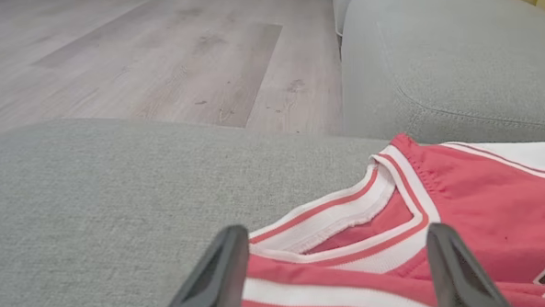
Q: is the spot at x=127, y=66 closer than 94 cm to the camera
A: nope
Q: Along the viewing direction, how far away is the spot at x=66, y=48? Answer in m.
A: 1.709 m or so.
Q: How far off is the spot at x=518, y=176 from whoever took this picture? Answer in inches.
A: About 10.8 in.
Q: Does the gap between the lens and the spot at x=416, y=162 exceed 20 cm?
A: yep
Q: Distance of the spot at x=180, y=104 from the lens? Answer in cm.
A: Looks like 134.0 cm.
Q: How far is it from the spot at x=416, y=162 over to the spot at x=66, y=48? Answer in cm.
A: Looks like 167.1 cm.
